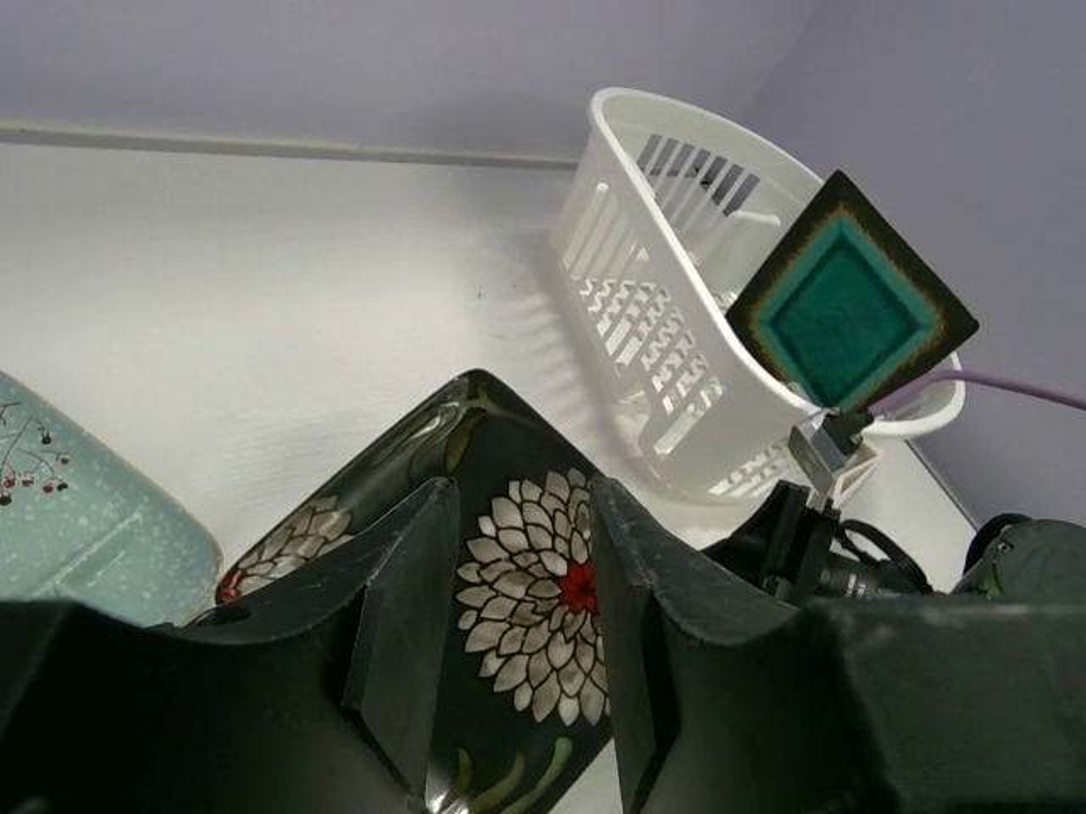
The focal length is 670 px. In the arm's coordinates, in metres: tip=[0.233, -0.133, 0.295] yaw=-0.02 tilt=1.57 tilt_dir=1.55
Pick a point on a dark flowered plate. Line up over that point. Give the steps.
Dark flowered plate: at (515, 606)
Spot straight below the gripper: (331, 756)
Offset right in the picture: about 0.065 m
Offset up in the picture: about 0.054 m
Picture right, in the arm's axes = (cos(yaw), sin(yaw)) = (cos(-0.02), sin(-0.02)) = (1.000, -0.020)
Picture up, in the arm's axes = (-sin(yaw), cos(yaw)) = (0.020, 1.000)
Move = offset right * picture right + offset up * picture up = 0.065 * (1.000, -0.020) + 0.054 * (0.020, 1.000) = (0.066, 0.053) m
Goal = tip + move = (0.233, -0.133) + (0.066, 0.053) = (0.299, -0.080) m
Distance to move = sqrt(0.066^2 + 0.053^2) = 0.085 m
Lined up to begin with (within 0.02 m)? 0.085 >= 0.02, so no
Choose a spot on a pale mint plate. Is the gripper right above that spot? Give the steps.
Pale mint plate: at (92, 535)
Spot straight below the gripper: (331, 756)
Offset right in the picture: about -0.149 m
Offset up in the picture: about 0.094 m
Picture right, in the arm's axes = (cos(yaw), sin(yaw)) = (cos(-0.02), sin(-0.02)) = (1.000, -0.020)
Picture up, in the arm's axes = (-sin(yaw), cos(yaw)) = (0.020, 1.000)
Move = offset right * picture right + offset up * picture up = -0.149 * (1.000, -0.020) + 0.094 * (0.020, 1.000) = (-0.147, 0.097) m
Goal = tip + move = (0.233, -0.133) + (-0.147, 0.097) = (0.086, -0.036) m
Distance to move = sqrt((-0.147)^2 + 0.097^2) = 0.176 m
Lined up (within 0.02 m)? 0.176 >= 0.02, so no
